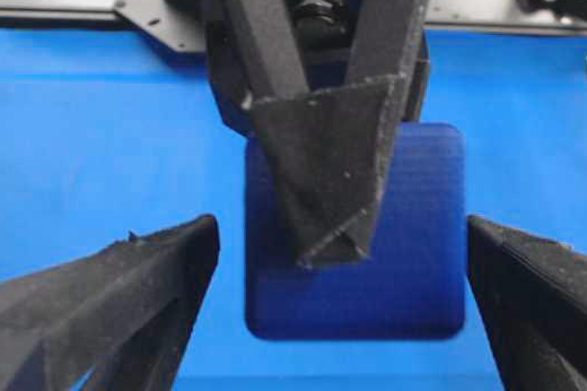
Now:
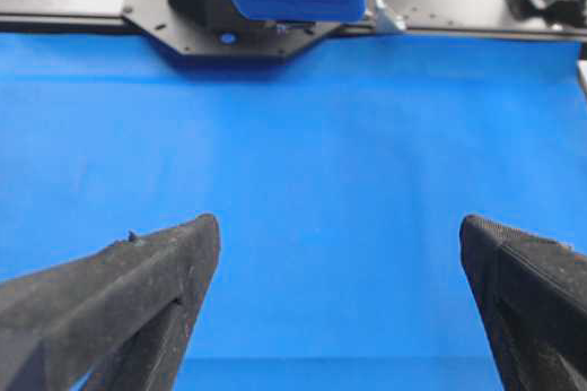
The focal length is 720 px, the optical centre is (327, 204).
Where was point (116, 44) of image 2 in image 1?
[108, 40]
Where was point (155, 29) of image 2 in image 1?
[148, 25]
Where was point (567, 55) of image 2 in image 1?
[576, 51]
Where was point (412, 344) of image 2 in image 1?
[415, 359]
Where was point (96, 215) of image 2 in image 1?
[86, 222]
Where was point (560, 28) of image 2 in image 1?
[569, 22]
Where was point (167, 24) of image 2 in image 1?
[161, 19]
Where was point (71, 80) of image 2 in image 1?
[61, 78]
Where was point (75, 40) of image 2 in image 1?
[65, 35]
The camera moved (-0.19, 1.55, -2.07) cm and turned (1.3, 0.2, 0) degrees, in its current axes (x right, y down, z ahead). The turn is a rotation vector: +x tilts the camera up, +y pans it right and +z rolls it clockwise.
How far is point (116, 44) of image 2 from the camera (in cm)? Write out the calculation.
Match in image 1: (108, 40)
Lens distortion: small
Corrected for the turn = (108, 40) rotated by (-1.3, -0.2, 0) degrees = (106, 57)
Shift in y = 57 - 44 = 13 px
Pixels from centre = 57 - 204 = -147 px
Depth = (focal length * move down - pixels from centre * move ahead) / shift = (720 * 1.55 - (-147) * (-2.07)) / 13 = (1116 - 304.29) / 13 = 811.71 / 13 = 62.4 cm
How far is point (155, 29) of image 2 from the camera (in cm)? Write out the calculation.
Match in image 1: (148, 25)
Lens distortion: small
Corrected for the turn = (148, 25) rotated by (-1.3, -0.2, 0) degrees = (146, 42)
Shift in y = 42 - 29 = 13 px
Pixels from centre = 42 - 204 = -162 px
Depth = (focal length * move down - pixels from centre * move ahead) / shift = (720 * 1.55 - (-162) * (-2.07)) / 13 = (1116 - 335.34) / 13 = 780.66 / 13 = 60.1 cm
